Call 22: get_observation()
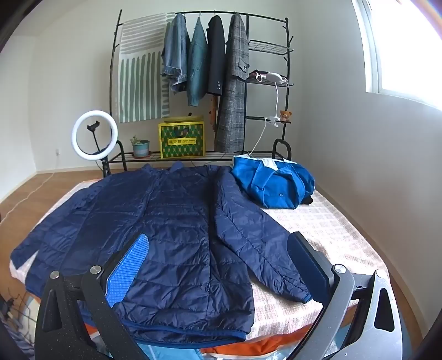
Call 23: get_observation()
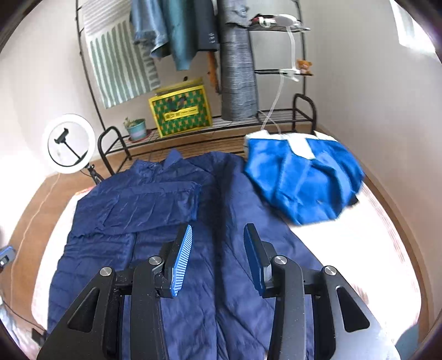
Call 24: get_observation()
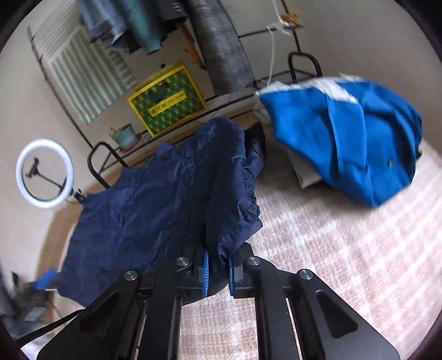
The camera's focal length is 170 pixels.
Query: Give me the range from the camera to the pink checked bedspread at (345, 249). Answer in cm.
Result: That's 14.5 cm.
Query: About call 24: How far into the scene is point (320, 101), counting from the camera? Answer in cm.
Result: That's 21.2 cm.
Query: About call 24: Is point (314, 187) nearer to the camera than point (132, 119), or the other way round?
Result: Looks like point (314, 187).
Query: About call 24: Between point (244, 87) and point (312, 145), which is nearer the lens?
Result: The nearer one is point (312, 145).
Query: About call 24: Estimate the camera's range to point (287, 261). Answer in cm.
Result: 16.9 cm, roughly.
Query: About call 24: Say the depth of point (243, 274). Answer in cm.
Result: It's about 7.4 cm away.
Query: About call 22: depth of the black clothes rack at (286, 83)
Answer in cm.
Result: The depth is 99.2 cm.
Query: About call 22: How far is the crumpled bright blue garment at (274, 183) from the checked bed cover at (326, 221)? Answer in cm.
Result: I get 22.4 cm.
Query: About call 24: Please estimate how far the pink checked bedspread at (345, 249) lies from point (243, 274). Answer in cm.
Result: Approximately 15.6 cm.
